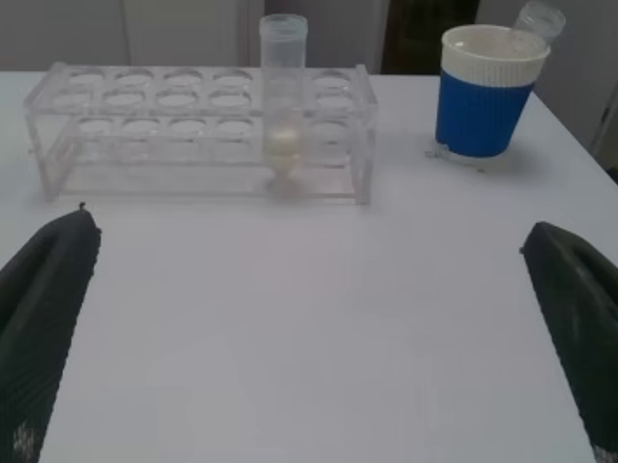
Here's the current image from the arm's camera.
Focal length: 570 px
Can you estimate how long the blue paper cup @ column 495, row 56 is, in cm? Looks like 10.2 cm.
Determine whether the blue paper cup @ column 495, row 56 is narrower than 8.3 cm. yes
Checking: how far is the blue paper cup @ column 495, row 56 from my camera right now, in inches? About 17.1 in.
